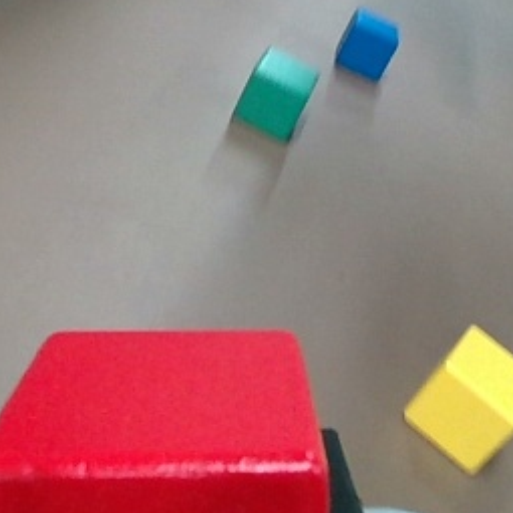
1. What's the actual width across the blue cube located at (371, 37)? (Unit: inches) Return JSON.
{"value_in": 2.1}
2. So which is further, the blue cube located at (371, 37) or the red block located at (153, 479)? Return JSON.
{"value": "blue cube"}
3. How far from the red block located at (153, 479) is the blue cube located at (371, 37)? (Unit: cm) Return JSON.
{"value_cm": 73.0}
